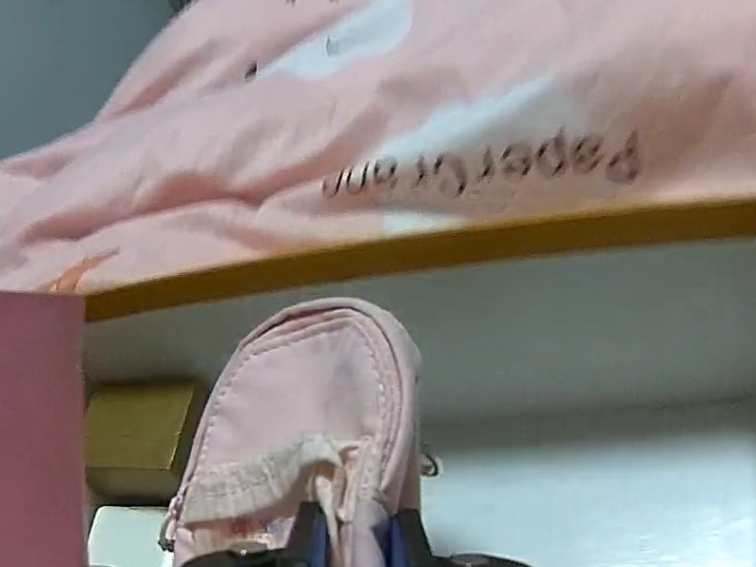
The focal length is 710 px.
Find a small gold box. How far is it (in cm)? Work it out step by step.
Position in the image: (138, 429)
Endpoints: (145, 382), (145, 502)
Size in pixels = 502 − 382 = 120 px
True size ≈ 5.2 cm
Distance = focal length × true size / size in pixels = 710 × 5.2 / 120 = 30.8 cm
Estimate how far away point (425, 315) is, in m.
0.247
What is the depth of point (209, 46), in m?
0.552
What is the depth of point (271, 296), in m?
0.252
